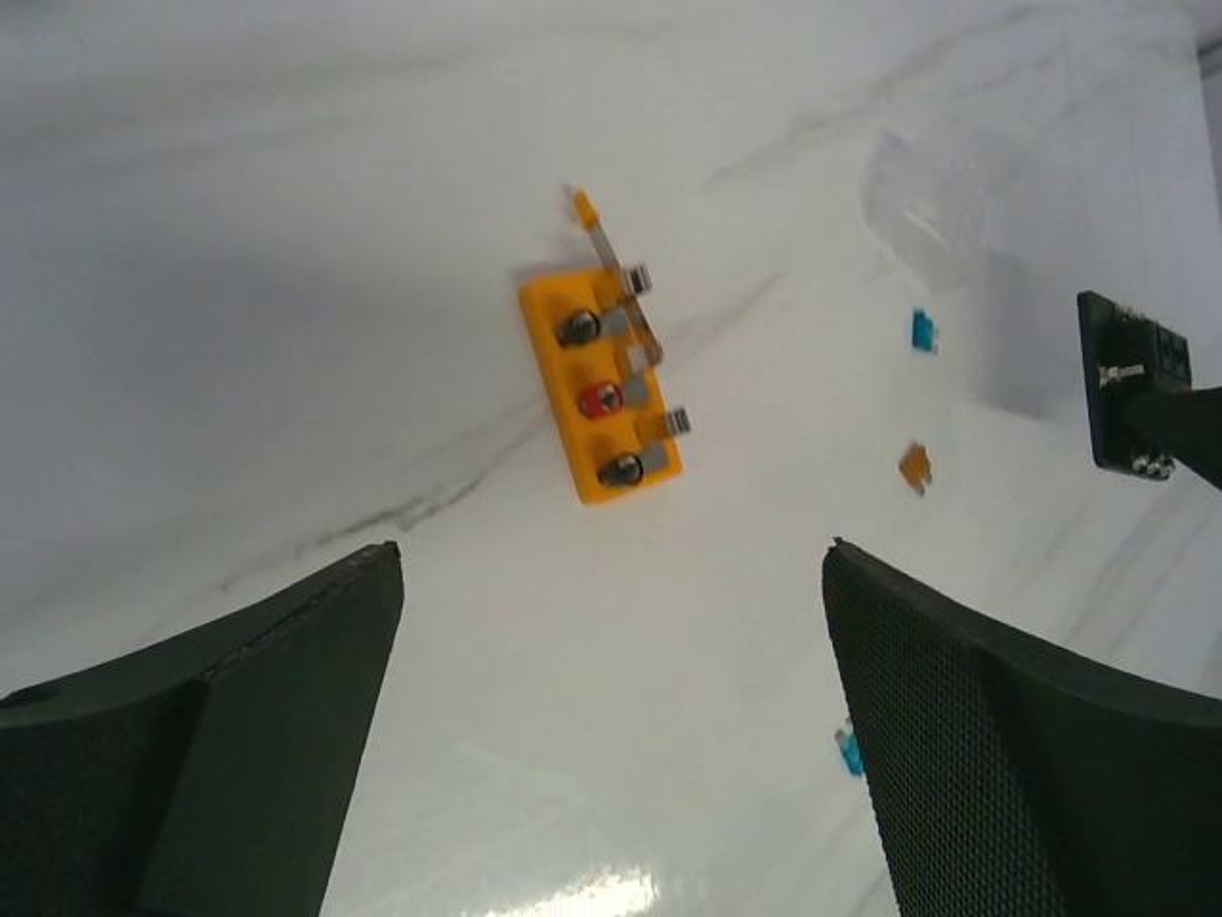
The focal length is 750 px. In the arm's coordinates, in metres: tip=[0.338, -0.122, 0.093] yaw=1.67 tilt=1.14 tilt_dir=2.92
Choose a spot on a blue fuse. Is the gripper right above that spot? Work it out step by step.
Blue fuse: pixel (923, 325)
Where the gripper would land: (424, 560)
Offset right in the image ≈ 0.248 m
Offset up in the image ≈ 0.119 m
Image right, in the arm's axes = (cos(yaw), sin(yaw)) = (cos(1.67), sin(1.67)) = (-0.099, 0.995)
Image up, in the arm's axes = (-sin(yaw), cos(yaw)) = (-0.995, -0.099)
Move = offset right × image right + offset up × image up = 0.248 × (-0.099, 0.995) + 0.119 × (-0.995, -0.099) = (-0.143, 0.235) m
Goal = tip + move = (0.338, -0.122) + (-0.143, 0.235) = (0.195, 0.113) m
Length of the move = √((-0.143)² + 0.235²) = 0.275 m
Lined up (within 0.02 m)? 0.275 ≥ 0.02, so no
